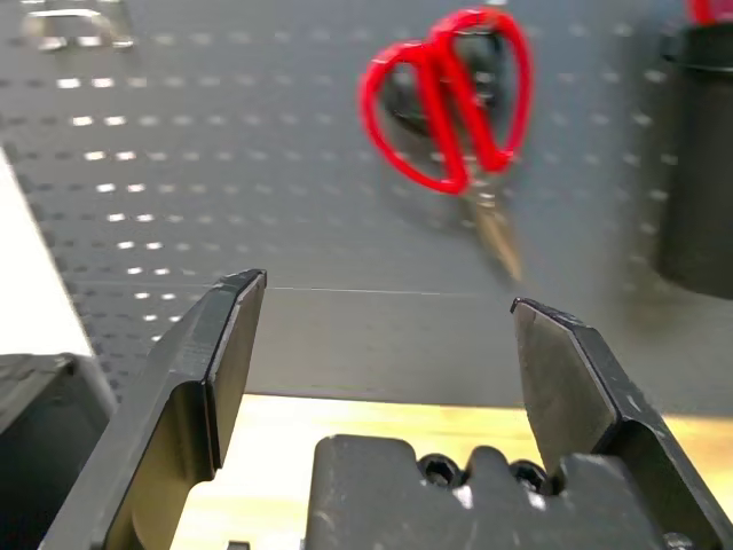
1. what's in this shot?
A wrist-camera view past open black gripper jaws to red-handled scissors hanging on a grey pegboard, with a black container at right and a light wood surface below.
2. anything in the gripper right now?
No, nothing
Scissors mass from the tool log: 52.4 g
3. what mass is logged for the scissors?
52.4 g
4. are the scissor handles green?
No, they're red.
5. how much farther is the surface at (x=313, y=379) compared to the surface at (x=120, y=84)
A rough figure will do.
13 centimetres.
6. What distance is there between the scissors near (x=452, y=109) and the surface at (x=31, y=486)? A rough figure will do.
63 centimetres.
